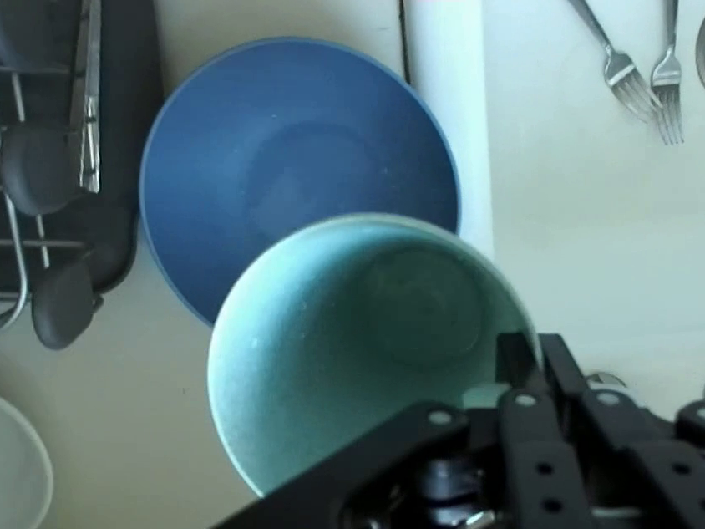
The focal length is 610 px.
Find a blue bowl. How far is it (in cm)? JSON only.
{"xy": [296, 140], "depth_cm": 37.6}
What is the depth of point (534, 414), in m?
0.123
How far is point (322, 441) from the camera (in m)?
0.207
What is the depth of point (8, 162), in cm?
24.2
